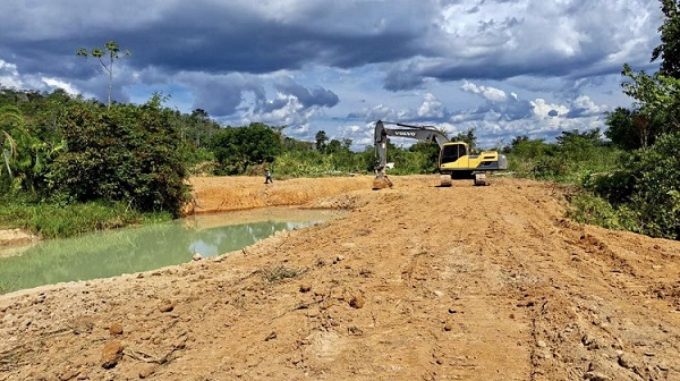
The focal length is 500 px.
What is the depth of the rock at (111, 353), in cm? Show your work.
Edges: (111, 341), (111, 367)
Physical size ~ 27.1 cm
Size in pixels = 367 - 341 = 26 px
Distance from the camera = focal length * physical size / size in pixels = 500 * 27.1 / 26 = 521.2 cm
